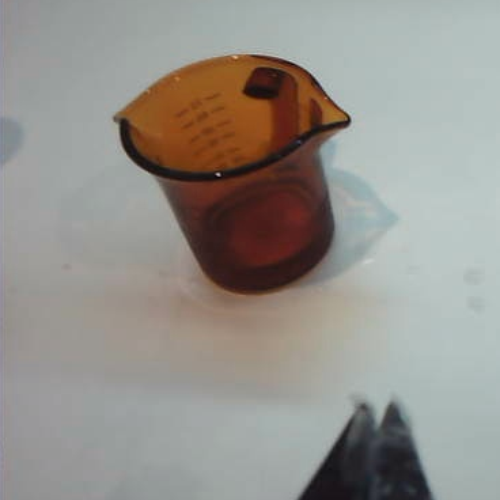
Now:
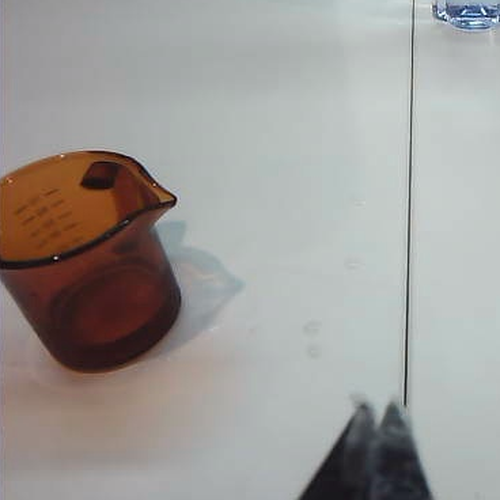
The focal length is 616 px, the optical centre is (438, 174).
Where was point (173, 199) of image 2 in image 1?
[346, 119]
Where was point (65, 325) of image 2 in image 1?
[224, 243]
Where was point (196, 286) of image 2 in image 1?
[347, 213]
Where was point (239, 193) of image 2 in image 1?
[390, 117]
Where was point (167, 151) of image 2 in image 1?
[314, 63]
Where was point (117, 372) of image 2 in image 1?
[269, 297]
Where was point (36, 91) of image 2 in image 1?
out of view
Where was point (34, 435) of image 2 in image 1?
[184, 353]
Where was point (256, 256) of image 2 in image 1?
[409, 188]
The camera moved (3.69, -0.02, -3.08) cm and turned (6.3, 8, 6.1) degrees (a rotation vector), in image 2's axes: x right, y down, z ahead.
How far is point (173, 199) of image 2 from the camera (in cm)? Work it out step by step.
Same point in image 1: (346, 119)
Lens distortion: small
With the camera's turn undone = (346, 119) rotated by (-6.3, -8, -6.1) degrees = (254, 201)
Parallax in x = 254 - 173 = 81 px
Pixels from centre = 254 - 438 = -184 px
Depth = (focal length * move right - pixels from centre * move ahead) / parallax = (616 * 3.69 - (-184) * (-3.08)) / 81 = (2273.04 - 566.72) / 81 = 1706.32 / 81 = 21.1 cm
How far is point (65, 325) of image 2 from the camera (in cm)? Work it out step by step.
Same point in image 1: (224, 243)
Lens distortion: small
With the camera's turn undone = (224, 243) rotated by (-6.3, -8, -6.1) degrees = (129, 348)
Parallax in x = 129 - 65 = 64 px
Pixels from centre = 129 - 438 = -309 px
Depth = (focal length * move right - pixels from centre * move ahead) / parallax = (616 * 3.69 - (-309) * (-3.08)) / 64 = (2273.04 - 951.72) / 64 = 1321.32 / 64 = 20.6 cm
